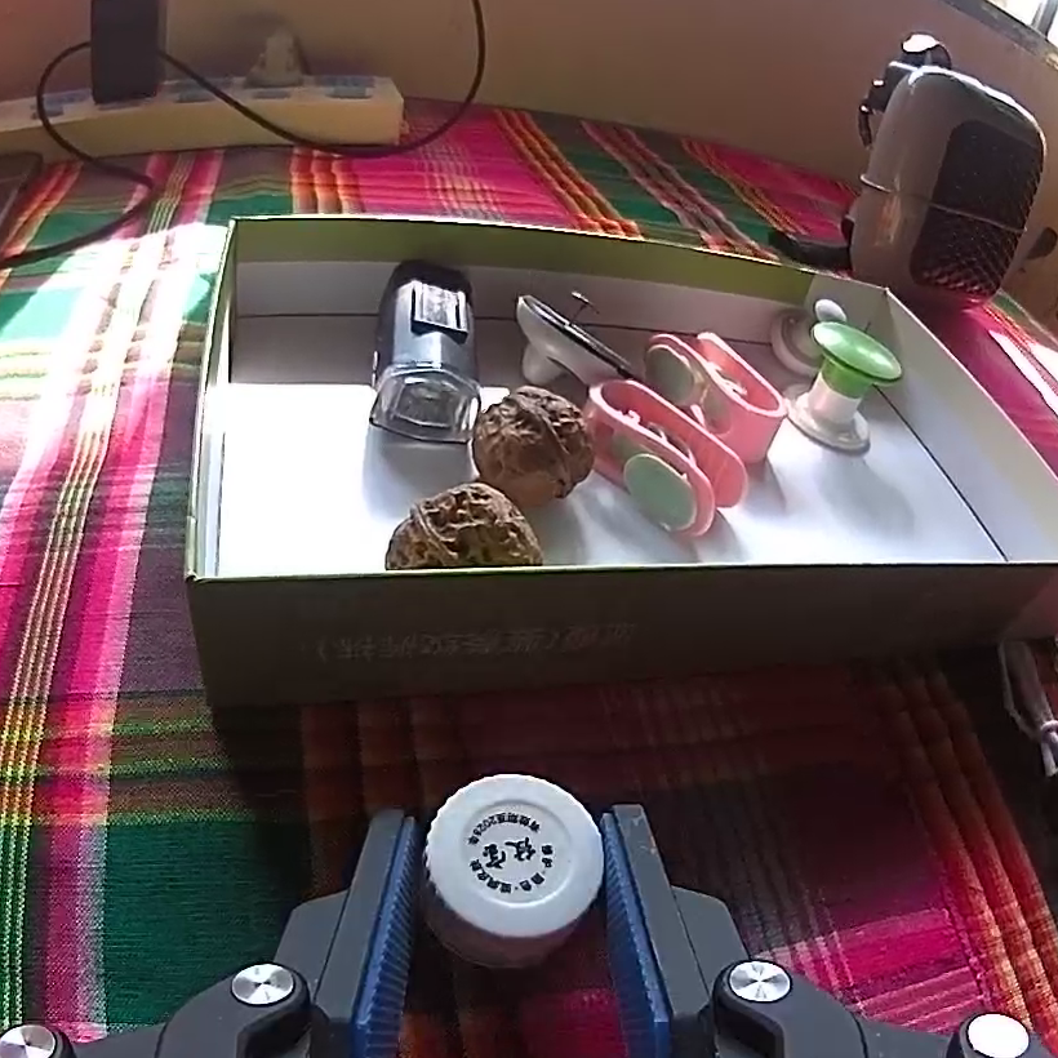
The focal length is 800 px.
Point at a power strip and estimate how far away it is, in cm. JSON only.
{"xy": [177, 115], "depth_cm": 32.1}
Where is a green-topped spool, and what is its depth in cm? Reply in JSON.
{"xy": [841, 386], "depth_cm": 23.3}
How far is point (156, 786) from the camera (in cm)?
13.2
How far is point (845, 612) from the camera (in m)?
0.162
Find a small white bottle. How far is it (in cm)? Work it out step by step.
Location: (512, 866)
Opposite edges: (512, 774), (512, 967)
Apparent size = 967 - 774 = 193 px
Physical size ≈ 2.9 cm
Distance = focal length × physical size / apparent size = 800 × 2.9 / 193 = 12.0 cm
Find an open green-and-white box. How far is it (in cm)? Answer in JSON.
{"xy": [635, 631], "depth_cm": 15.0}
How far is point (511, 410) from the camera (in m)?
0.183
